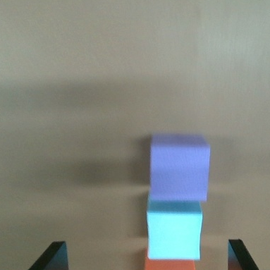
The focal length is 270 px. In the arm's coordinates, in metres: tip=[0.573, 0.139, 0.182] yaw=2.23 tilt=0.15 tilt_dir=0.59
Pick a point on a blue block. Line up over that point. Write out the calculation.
Blue block: at (175, 229)
Spot straight below the gripper: (155, 173)
Offset right in the picture ≈ 0.021 m
Offset up in the picture ≈ -0.071 m
Picture right, in the arm's axes = (cos(yaw), sin(yaw)) = (cos(2.23), sin(2.23)) = (-0.612, 0.790)
Picture up, in the arm's axes = (-sin(yaw), cos(yaw)) = (-0.790, -0.612)
Move = offset right * picture right + offset up * picture up = 0.021 * (-0.612, 0.790) + (-0.071) * (-0.790, -0.612) = (0.043, 0.060) m
Goal = tip + move = (0.573, 0.139) + (0.043, 0.060) = (0.616, 0.199) m
Length of the move = sqrt(0.043^2 + 0.060^2) = 0.074 m
Already lined up (within 0.02 m)? 0.074 >= 0.02, so no
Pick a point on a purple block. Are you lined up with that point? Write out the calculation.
Purple block: at (180, 167)
Spot straight below the gripper: (155, 173)
Offset right in the picture ≈ 0.026 m
Offset up in the picture ≈ 0.005 m
Picture right, in the arm's axes = (cos(yaw), sin(yaw)) = (cos(2.23), sin(2.23)) = (-0.612, 0.790)
Picture up, in the arm's axes = (-sin(yaw), cos(yaw)) = (-0.790, -0.612)
Move = offset right * picture right + offset up * picture up = 0.026 * (-0.612, 0.790) + 0.005 * (-0.790, -0.612) = (-0.020, 0.017) m
Goal = tip + move = (0.573, 0.139) + (-0.020, 0.017) = (0.553, 0.156) m
Length of the move = sqrt((-0.020)^2 + 0.017^2) = 0.026 m
Lined up (within 0.02 m)? 0.026 >= 0.02, so no
